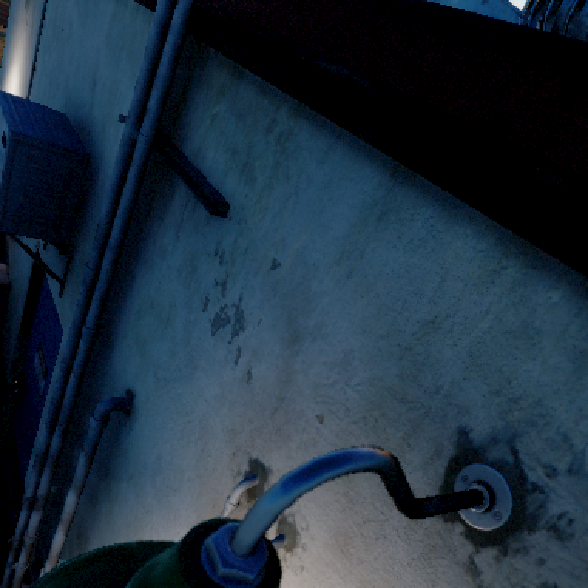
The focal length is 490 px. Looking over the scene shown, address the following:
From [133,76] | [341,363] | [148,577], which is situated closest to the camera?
[148,577]

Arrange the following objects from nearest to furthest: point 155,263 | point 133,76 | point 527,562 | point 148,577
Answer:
point 148,577 → point 527,562 → point 155,263 → point 133,76

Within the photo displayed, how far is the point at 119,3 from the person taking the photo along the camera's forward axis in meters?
2.90

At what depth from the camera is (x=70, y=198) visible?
293 cm

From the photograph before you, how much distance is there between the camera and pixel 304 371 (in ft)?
4.11

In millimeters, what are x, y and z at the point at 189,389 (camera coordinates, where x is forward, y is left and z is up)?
(1734, 371, -348)

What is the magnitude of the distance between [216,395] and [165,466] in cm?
45

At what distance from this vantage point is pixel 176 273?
1935 mm

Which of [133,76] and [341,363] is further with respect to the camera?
[133,76]

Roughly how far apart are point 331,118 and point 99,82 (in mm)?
2284

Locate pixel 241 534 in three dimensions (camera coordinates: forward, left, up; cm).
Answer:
(49, 6, -26)

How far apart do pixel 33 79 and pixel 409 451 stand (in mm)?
4957

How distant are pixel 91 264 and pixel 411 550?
1991 mm

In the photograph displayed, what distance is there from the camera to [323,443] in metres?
1.15

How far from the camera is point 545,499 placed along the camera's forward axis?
73cm

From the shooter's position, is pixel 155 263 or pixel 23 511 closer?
pixel 155 263

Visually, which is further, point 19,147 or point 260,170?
point 19,147

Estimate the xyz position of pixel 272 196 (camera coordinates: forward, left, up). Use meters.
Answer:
(1.49, 0.06, 0.27)

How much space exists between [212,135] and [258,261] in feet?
1.96

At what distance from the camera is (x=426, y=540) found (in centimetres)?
88

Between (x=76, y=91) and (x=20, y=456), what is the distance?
2.82 m

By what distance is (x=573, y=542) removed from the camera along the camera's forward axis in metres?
0.69

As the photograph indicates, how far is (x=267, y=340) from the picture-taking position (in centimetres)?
140
